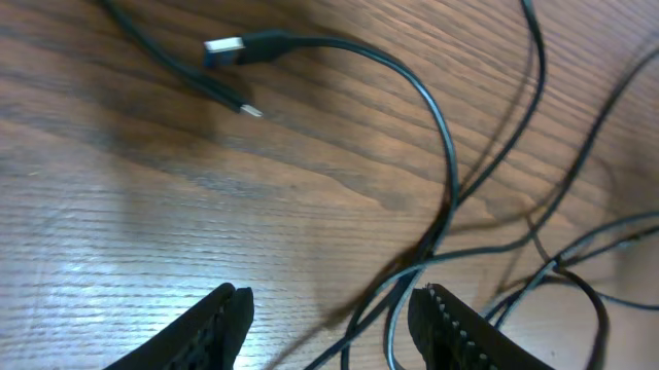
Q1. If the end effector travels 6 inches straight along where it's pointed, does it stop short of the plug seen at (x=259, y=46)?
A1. no

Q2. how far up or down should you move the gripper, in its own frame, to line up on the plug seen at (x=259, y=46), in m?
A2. Move 0.063 meters up.

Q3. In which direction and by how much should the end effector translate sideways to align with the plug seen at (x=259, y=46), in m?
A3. About 0.029 meters to the left, I think.

